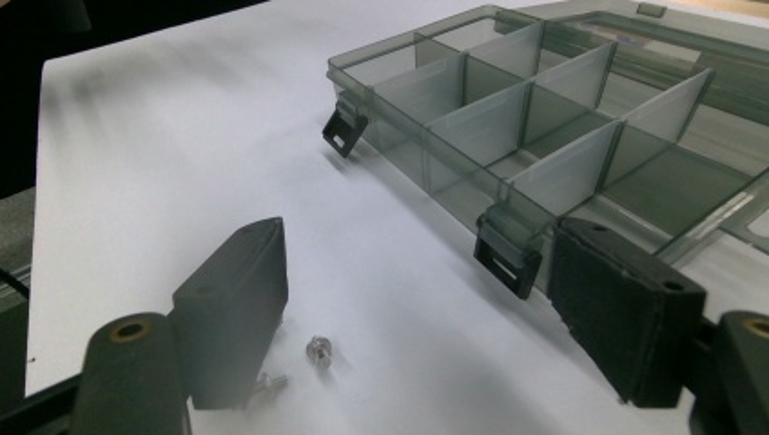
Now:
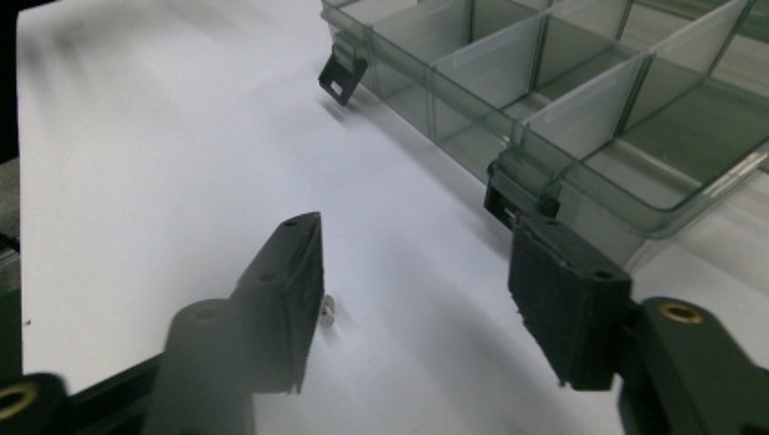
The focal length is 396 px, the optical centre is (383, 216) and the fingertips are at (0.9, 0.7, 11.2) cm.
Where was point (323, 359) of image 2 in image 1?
[319, 401]
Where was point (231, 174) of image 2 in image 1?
[236, 219]
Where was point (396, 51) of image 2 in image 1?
[394, 111]
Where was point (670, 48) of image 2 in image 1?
[639, 116]
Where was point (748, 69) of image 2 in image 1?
[715, 134]
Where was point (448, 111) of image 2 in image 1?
[441, 166]
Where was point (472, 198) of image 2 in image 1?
[463, 248]
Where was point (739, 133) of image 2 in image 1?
[706, 191]
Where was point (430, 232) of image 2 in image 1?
[424, 279]
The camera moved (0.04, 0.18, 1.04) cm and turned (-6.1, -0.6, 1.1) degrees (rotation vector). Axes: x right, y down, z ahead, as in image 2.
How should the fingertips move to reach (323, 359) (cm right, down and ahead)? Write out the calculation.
Same point in image 1: (319, 401)
Lens distortion: small
Corrected for the turn = (319, 401) rotated by (6.1, 0.6, -1.1) degrees = (329, 353)
Shift in x = 329 − 323 = 6 px, too small to triangulate
Estimated depth ≈ 12.8 cm
Right of the camera = (x − centre x) × depth ÷ focal length = (323 − 383) × 12.8 ÷ 396 = -1.9 cm
Down from the camera = (y − centre y) × depth ÷ focal length = (359 − 216) × 12.8 ÷ 396 = 4.6 cm
From the fingertips = (right, down, depth) − fingertips = (-1.9, 4.6, 12.8) − (0.9, 0.7, 11.2) = (-2.8, 3.9, 1.6) cm
Between the fingers? no
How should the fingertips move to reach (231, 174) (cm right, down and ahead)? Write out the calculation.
Same point in image 1: (236, 219)
Lens distortion: small
Corrected for the turn = (236, 219) rotated by (6.1, 0.6, -1.1) degrees = (240, 180)
Shift in x = 240 − 231 = 9 px, too small to triangulate
Estimated depth ≈ 19.1 cm
Right of the camera = (x − centre x) × depth ÷ focal length = (231 − 383) × 19.1 ÷ 396 = -7.3 cm
Down from the camera = (y − centre y) × depth ÷ focal length = (174 − 216) × 19.1 ÷ 396 = -2.0 cm
From the fingertips = (right, down, depth) − fingertips = (-7.3, -2.0, 19.1) − (0.9, 0.7, 11.2) = (-8.2, -2.7, 7.9) cm
Between the fingers? no
